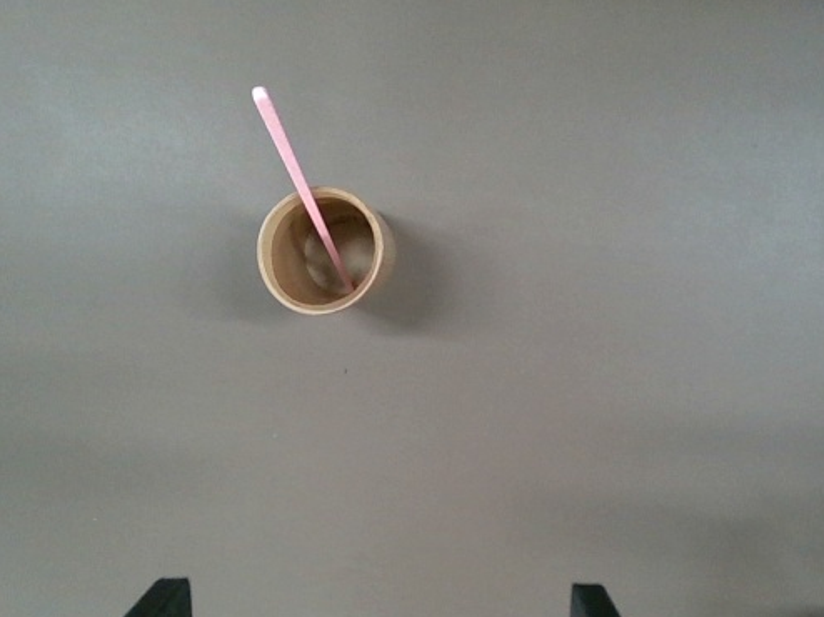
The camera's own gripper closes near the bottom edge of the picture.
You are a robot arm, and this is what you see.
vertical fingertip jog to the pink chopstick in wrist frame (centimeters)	up 17.5
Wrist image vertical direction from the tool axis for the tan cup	up
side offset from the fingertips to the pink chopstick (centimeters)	left 7.4
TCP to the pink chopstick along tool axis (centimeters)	19.4
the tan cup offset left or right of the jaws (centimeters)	left 8.7
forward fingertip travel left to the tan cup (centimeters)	34.4
